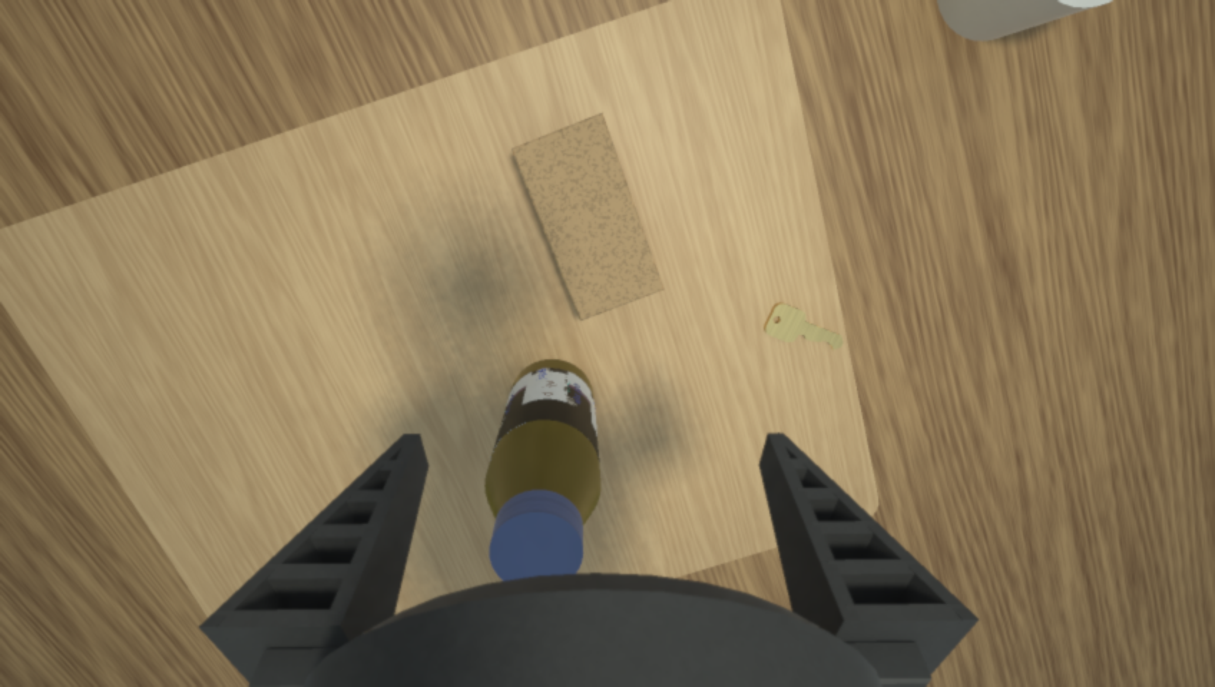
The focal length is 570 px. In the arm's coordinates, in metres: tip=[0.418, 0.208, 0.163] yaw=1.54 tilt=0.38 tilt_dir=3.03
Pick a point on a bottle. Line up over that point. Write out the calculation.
Bottle: at (543, 473)
Where the gripper would land: (584, 299)
Offset right in the picture ≈ -0.015 m
Offset up in the picture ≈ -0.044 m
Picture right, in the arm's axes = (cos(yaw), sin(yaw)) = (cos(1.54), sin(1.54)) = (0.031, 1.000)
Picture up, in the arm's axes = (-sin(yaw), cos(yaw)) = (-1.000, 0.031)
Move = offset right · picture right + offset up · picture up = -0.015 · (0.031, 1.000) + (-0.044) · (-1.000, 0.031) = (0.044, -0.016) m
Target = tip + move = (0.418, 0.208) + (0.044, -0.016) = (0.462, 0.192) m
Distance to move = √(0.044² + (-0.016)²) = 0.047 m
Lined up before the move (within 0.02 m)? 0.047 ≥ 0.02, so no
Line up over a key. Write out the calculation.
Key: at (797, 327)
Where the gripper would land: (584, 299)
Offset right in the picture ≈ 0.113 m
Offset up in the picture ≈ -0.021 m
Picture right, in the arm's axes = (cos(yaw), sin(yaw)) = (cos(1.54), sin(1.54)) = (0.031, 1.000)
Picture up, in the arm's axes = (-sin(yaw), cos(yaw)) = (-1.000, 0.031)
Move = offset right · picture right + offset up · picture up = 0.113 · (0.031, 1.000) + (-0.021) · (-1.000, 0.031) = (0.025, 0.112) m
Target = tip + move = (0.418, 0.208) + (0.025, 0.112) = (0.443, 0.320) m
Distance to move = √(0.025² + 0.112²) = 0.115 m
Lined up before the move (within 0.02 m)? 0.115 ≥ 0.02, so no
